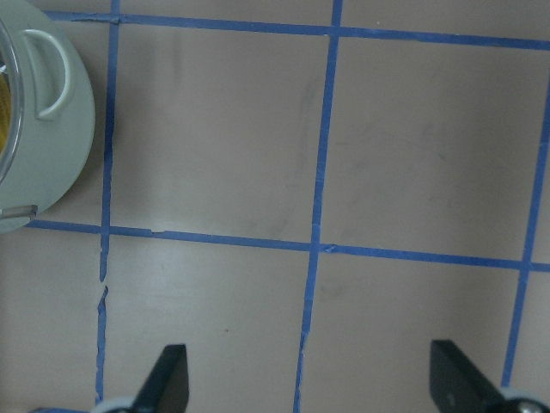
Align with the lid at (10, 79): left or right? Left, I think.
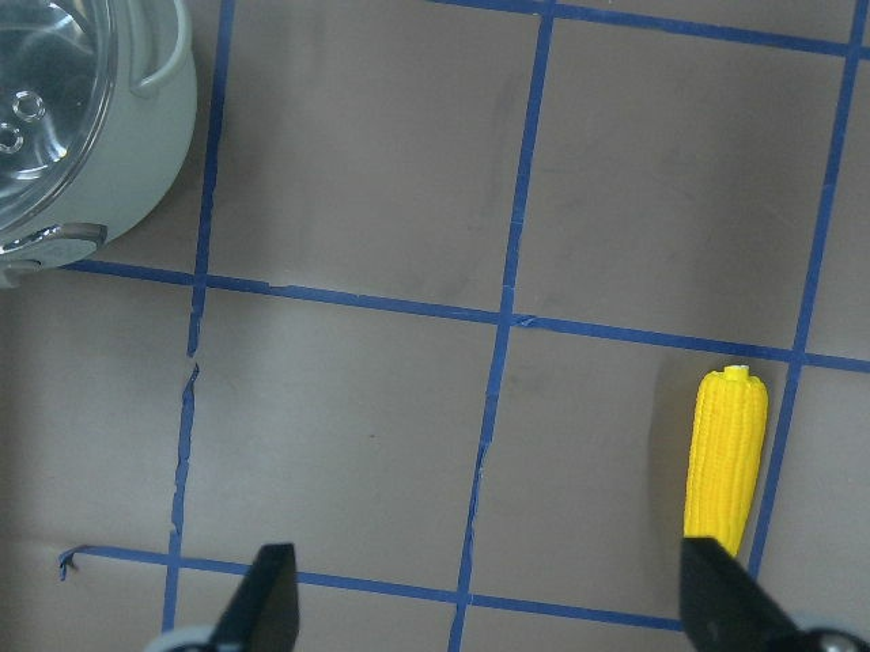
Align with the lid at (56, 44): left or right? Left, I think.
